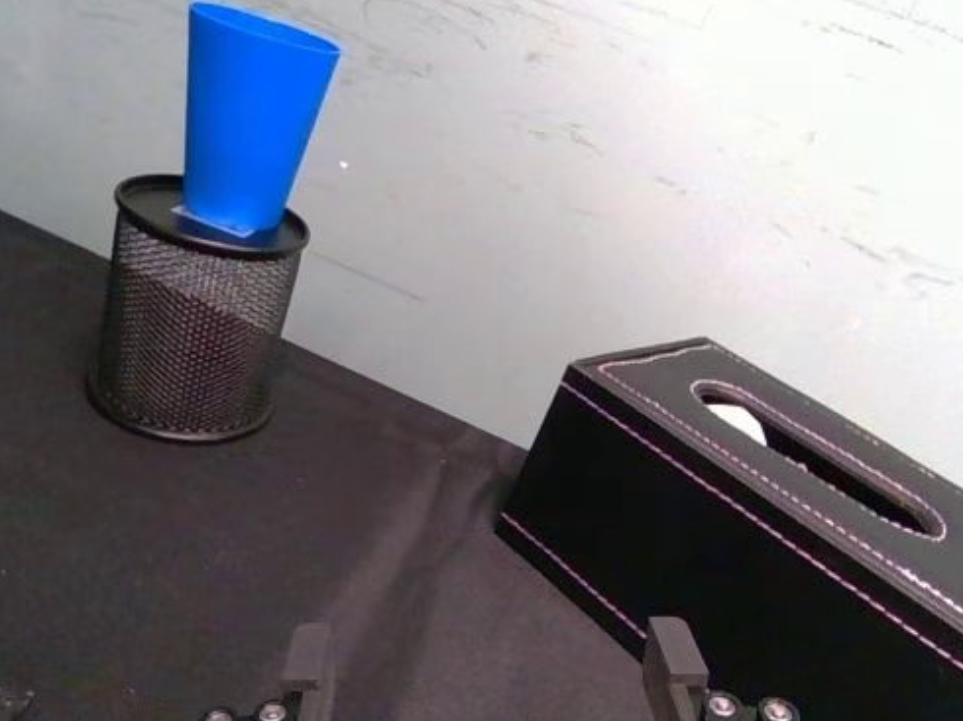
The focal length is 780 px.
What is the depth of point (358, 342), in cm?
75.8
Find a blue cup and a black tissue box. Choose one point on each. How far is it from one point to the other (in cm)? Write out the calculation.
Blue cup: at (262, 71), depth ~ 30.2 cm
Black tissue box: at (838, 578), depth ~ 25.9 cm
Gap across the image ~ 27.7 cm
Depth gap = 30.2 - 25.9 = 4.3 cm
Total distance = sqrt(gap across the image**2 + depth gap**2) = sqrt(27.7**2 + 4.3**2) = 28.0 cm
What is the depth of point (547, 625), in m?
0.32
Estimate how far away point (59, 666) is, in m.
0.24
